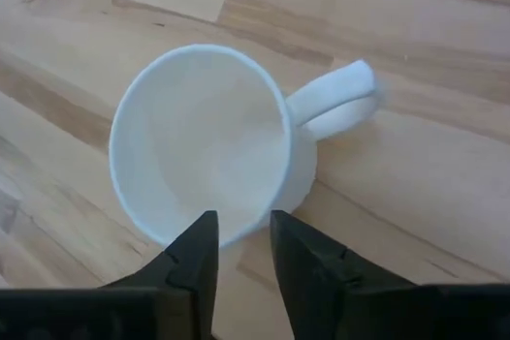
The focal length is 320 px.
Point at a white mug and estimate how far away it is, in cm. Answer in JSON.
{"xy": [196, 120], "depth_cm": 17.2}
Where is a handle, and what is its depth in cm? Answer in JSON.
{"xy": [335, 102], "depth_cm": 12.5}
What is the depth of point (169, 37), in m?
0.261
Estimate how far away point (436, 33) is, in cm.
18.0
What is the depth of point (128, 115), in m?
0.156
